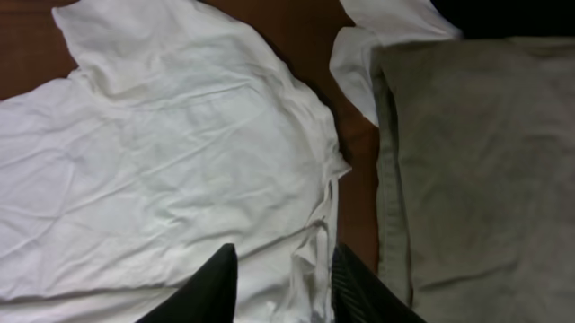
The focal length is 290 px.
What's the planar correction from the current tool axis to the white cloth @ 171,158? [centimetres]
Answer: 11.9 to the left / 5.3 down
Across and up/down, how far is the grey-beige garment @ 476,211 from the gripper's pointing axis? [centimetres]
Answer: 15.3 to the right / 6.3 down
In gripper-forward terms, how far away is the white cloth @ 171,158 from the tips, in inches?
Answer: 8.0
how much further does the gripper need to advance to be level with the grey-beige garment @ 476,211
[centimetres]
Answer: 12.4
